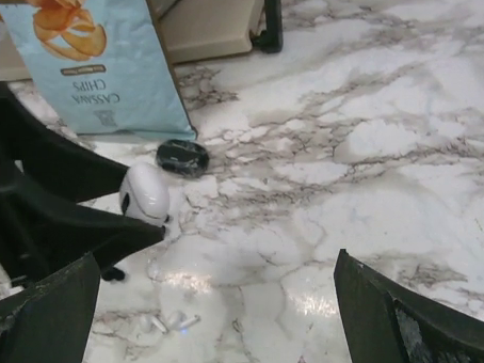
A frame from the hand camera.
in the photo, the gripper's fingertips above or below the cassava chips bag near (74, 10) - below
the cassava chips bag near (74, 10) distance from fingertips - 38 centimeters
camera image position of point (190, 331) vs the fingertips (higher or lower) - lower
